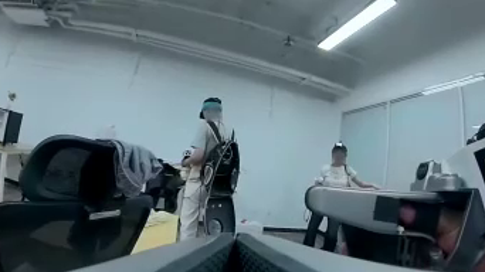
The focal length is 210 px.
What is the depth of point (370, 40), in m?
3.157
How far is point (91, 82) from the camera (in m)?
3.228
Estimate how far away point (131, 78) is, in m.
3.393
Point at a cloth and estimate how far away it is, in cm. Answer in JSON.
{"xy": [138, 166], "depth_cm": 46.4}
